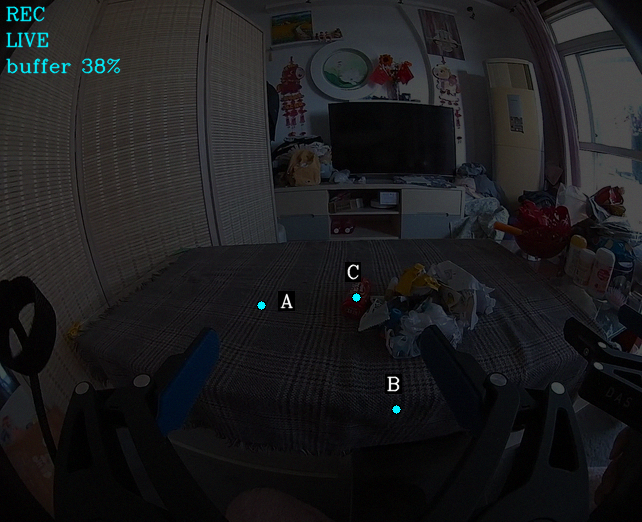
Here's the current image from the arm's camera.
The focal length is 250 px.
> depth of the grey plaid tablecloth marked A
0.411 m.
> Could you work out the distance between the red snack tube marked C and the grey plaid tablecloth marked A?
0.163 m.
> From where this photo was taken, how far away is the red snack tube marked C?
0.365 m.
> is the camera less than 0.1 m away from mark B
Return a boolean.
False
